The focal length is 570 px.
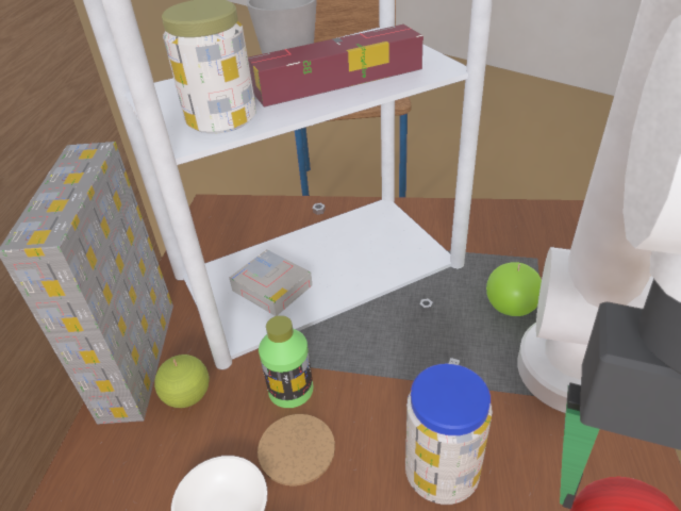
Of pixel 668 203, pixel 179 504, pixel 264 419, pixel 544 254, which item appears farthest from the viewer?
pixel 544 254

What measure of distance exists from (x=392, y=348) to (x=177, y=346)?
11.55 inches

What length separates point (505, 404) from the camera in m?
0.678

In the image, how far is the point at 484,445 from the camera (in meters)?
0.545

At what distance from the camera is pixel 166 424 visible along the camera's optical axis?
2.247ft

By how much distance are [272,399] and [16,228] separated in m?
0.340

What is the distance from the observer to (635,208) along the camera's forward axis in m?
0.268

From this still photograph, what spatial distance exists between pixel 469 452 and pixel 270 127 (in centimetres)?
37.9

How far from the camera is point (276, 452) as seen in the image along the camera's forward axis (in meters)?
0.642

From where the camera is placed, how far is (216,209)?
3.367 feet

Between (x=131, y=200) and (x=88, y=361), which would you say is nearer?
(x=88, y=361)

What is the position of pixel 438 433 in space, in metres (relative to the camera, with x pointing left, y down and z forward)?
(-0.089, 0.161, 0.515)

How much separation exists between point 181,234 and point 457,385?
31.9 cm

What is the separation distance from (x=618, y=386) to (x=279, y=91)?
0.469 meters

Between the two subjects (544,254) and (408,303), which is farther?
(544,254)

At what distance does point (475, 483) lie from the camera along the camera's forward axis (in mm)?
581

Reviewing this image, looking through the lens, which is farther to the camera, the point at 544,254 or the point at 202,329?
the point at 544,254

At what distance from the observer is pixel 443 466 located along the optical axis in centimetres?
53.9

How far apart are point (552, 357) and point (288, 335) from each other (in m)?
0.311

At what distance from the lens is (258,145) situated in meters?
2.788

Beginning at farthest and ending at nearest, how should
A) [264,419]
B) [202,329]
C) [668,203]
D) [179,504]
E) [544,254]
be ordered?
[544,254] → [202,329] → [264,419] → [179,504] → [668,203]

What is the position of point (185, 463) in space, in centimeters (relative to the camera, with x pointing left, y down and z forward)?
(17.5, 23.5, 64.3)

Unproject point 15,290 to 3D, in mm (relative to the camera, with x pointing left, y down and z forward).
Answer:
(434, 46, 759)
